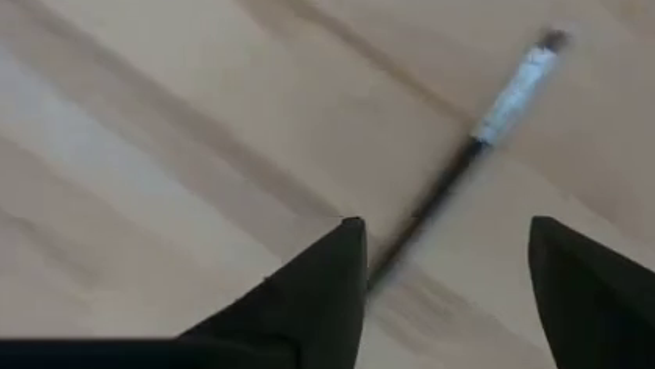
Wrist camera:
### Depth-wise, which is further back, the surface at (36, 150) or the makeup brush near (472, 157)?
the surface at (36, 150)

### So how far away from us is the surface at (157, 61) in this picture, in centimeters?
15.9cm

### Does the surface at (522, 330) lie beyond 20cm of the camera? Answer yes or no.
no

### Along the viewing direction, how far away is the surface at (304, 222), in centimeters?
16.6cm

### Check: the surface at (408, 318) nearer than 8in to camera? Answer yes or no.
yes

